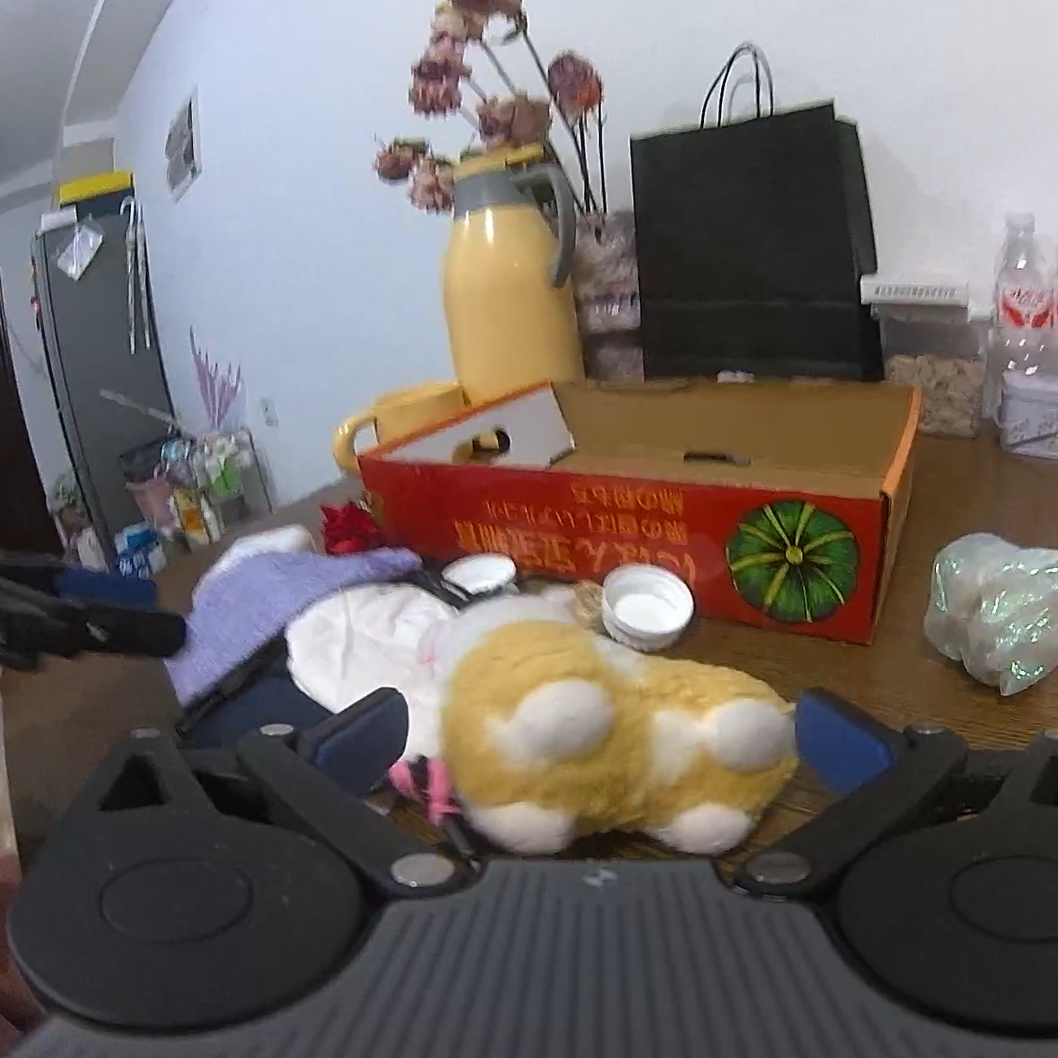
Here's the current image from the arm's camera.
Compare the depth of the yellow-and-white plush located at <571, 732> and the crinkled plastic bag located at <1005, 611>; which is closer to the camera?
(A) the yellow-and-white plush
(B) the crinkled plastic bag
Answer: A
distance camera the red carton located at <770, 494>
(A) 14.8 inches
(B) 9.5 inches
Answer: B
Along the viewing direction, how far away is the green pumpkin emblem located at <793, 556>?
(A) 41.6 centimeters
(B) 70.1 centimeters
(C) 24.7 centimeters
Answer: C
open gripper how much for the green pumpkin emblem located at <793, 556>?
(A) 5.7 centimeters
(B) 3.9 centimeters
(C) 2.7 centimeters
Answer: A
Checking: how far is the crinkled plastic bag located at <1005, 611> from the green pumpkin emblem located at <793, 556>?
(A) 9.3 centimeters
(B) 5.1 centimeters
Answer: A
